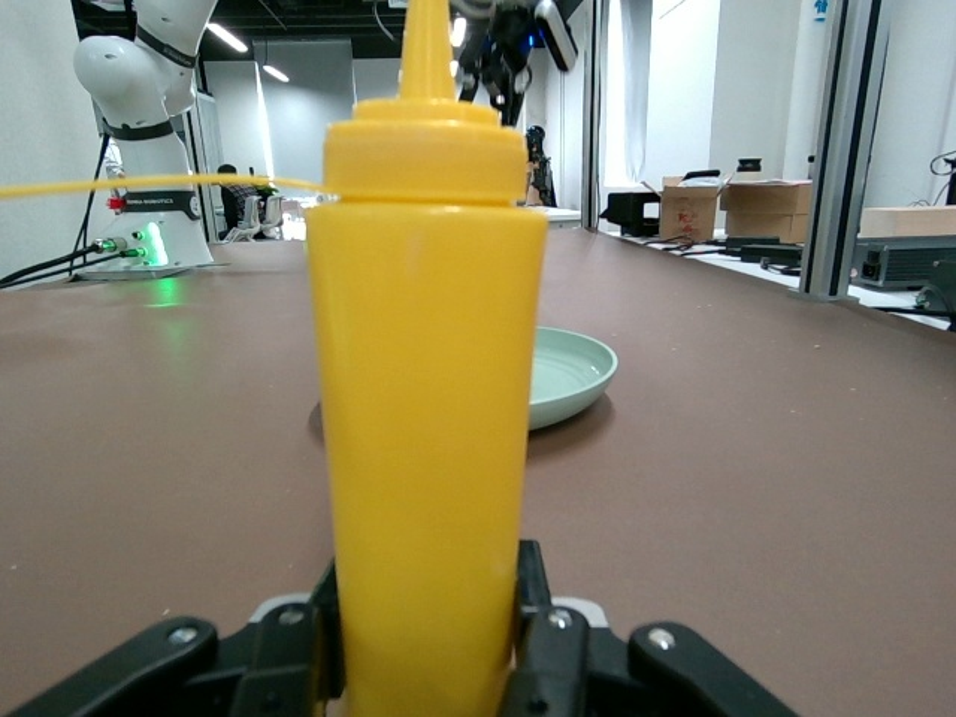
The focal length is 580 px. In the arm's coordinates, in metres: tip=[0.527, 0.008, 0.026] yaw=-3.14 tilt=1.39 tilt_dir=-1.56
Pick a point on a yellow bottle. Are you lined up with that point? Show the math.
Yellow bottle: at (426, 253)
Where the gripper would land if it went straight down: (450, 665)
Error right in the image ≈ 0.007 m (as if seen from straight overhead; perspective puts the point's pixel left of the landing spot)
Error up in the image ≈ -0.059 m (as if seen from straight overhead; perspective puts the point's pixel above the landing spot)
Image right, in the arm's axes = (cos(yaw), sin(yaw)) = (cos(-3.14), sin(-3.14)) = (-1.000, -0.002)
Image up, in the arm's axes = (-sin(yaw), cos(yaw)) = (0.002, -1.000)
Move = error right × image right + error up × image up = 0.007 × (-1.000, -0.002) + (-0.059) × (0.002, -1.000) = (-0.007, 0.059) m
New position = tip + move = (0.527, 0.008) + (-0.007, 0.059) = (0.520, 0.067) m
Length of the move = √((-0.007)² + 0.059²) = 0.059 m
Lined up (within 0.02 m)? 0.059 ≥ 0.02, so no
